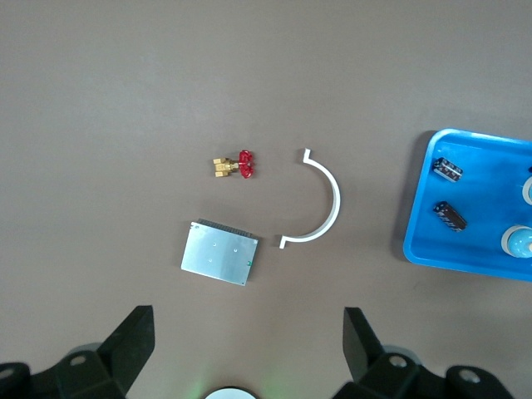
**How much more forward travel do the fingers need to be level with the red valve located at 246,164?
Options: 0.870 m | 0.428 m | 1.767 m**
0.428 m

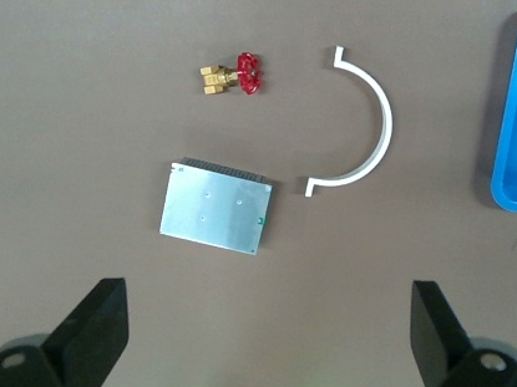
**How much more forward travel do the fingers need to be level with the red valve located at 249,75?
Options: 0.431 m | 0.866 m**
0.431 m

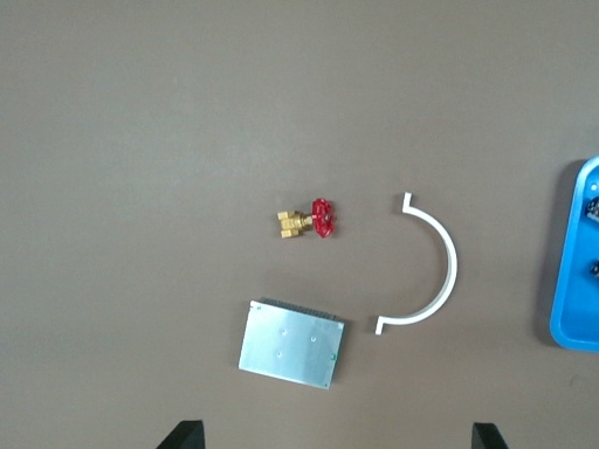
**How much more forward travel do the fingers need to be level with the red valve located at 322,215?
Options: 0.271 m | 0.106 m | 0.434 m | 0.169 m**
0.434 m

